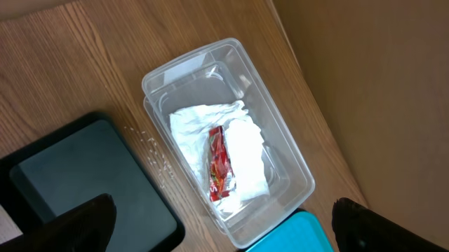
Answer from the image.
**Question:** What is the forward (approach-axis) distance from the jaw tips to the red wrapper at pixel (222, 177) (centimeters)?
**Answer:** 26

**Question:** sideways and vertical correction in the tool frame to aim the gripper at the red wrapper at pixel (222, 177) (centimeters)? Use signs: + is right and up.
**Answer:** [-1, -19]

